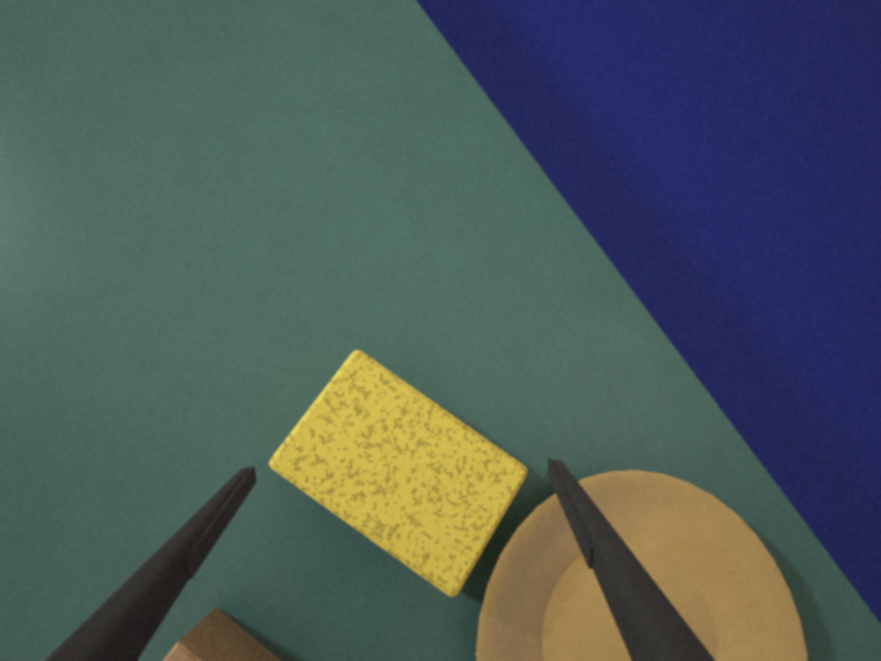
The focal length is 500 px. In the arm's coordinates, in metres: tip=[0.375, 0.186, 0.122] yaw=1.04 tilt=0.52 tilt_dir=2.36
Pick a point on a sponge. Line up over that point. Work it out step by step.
Sponge: pixel (401, 471)
Spot straight below the gripper: (388, 470)
Error right in the picture ≈ 0.005 m
Error up in the picture ≈ -0.001 m
Picture right, in the arm's axes = (cos(yaw), sin(yaw)) = (cos(1.04), sin(1.04)) = (0.506, 0.862)
Picture up, in the arm's axes = (-sin(yaw), cos(yaw)) = (-0.862, 0.506)
Move = error right × picture right + error up × picture up = 0.005 × (0.506, 0.862) + (-0.001) × (-0.862, 0.506) = (0.003, 0.004) m
New position = tip + move = (0.375, 0.186) + (0.003, 0.004) = (0.378, 0.190) m
Length of the move = √(0.003² + 0.004²) = 0.005 m
Lined up to begin with (within 0.02 m)? 0.005 < 0.02, so yes
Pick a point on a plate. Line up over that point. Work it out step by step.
Plate: pixel (673, 548)
Spot straight below the gripper: (388, 470)
Error right in the picture ≈ 0.138 m
Error up in the picture ≈ -0.040 m
Picture right, in the arm's axes = (cos(yaw), sin(yaw)) = (cos(1.04), sin(1.04)) = (0.506, 0.862)
Picture up, in the arm's axes = (-sin(yaw), cos(yaw)) = (-0.862, 0.506)
Move = error right × picture right + error up × picture up = 0.138 × (0.506, 0.862) + (-0.040) × (-0.862, 0.506) = (0.104, 0.099) m
New position = tip + move = (0.375, 0.186) + (0.104, 0.099) = (0.479, 0.285) m
Length of the move = √(0.104² + 0.099²) = 0.144 m
Lined up to begin with (within 0.02 m)? 0.144 ≥ 0.02, so no
